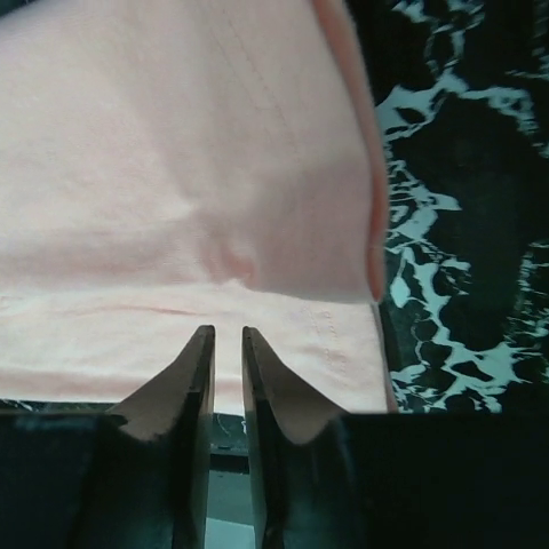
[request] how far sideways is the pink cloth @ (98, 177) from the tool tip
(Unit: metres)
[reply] 0.05 to the left
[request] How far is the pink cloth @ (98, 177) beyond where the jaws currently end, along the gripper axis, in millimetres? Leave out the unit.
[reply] 55
